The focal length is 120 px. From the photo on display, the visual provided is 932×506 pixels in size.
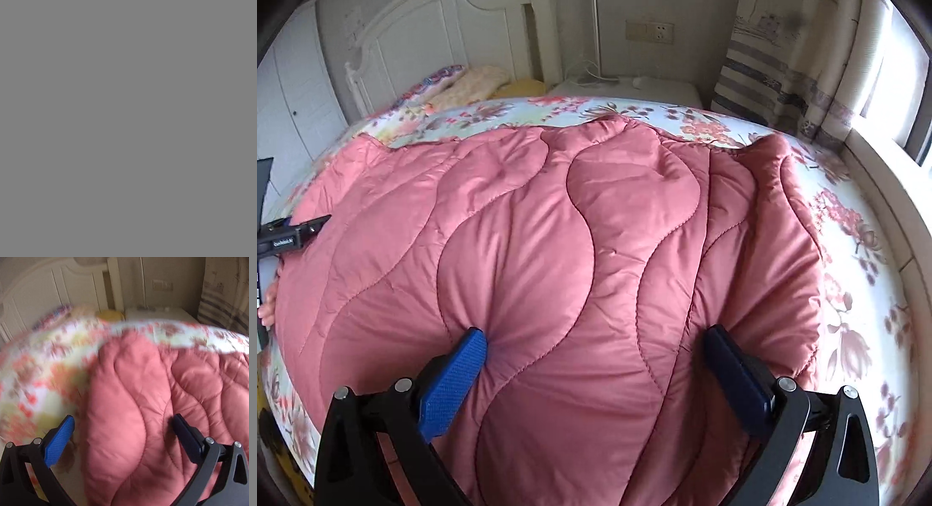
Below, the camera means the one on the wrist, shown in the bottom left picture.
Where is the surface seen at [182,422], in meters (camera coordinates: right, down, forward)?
(0.054, 0.038, 0.096)

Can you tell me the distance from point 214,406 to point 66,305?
0.973m

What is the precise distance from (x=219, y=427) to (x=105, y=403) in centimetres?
15.0

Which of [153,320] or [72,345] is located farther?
[153,320]

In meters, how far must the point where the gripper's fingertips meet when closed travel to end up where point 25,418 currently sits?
0.161

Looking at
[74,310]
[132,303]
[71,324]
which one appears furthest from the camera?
[132,303]

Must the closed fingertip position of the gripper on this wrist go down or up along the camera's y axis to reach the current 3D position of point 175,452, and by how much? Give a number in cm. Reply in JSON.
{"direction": "down", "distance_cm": 3.4}

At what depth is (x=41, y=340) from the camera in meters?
0.241

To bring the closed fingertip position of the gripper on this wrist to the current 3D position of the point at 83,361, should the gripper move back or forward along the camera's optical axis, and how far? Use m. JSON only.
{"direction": "forward", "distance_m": 0.109}

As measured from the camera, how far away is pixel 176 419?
4.20 inches

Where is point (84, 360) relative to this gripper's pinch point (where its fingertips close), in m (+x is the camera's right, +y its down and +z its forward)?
(-0.083, -0.083, 0.112)

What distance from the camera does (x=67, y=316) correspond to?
0.646 m

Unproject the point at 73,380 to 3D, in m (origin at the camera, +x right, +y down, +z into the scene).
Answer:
(-0.096, -0.003, 0.207)

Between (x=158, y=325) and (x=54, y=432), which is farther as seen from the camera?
(x=158, y=325)

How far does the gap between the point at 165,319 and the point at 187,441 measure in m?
0.781

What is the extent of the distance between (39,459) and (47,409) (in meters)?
0.139

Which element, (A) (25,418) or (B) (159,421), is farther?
(A) (25,418)

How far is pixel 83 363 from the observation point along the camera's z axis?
9.31 inches

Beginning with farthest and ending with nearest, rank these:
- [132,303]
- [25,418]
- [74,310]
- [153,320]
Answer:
[132,303] > [74,310] > [153,320] > [25,418]

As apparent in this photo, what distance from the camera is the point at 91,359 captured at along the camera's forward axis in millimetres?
245

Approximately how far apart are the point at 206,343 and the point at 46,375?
395 millimetres

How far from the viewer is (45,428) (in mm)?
142

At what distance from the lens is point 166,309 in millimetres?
741

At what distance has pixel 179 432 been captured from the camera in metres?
0.094

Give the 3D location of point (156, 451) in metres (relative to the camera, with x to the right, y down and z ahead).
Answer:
(0.031, 0.067, 0.095)

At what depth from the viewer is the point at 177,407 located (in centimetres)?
13.6

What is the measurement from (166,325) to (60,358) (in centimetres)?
30.9
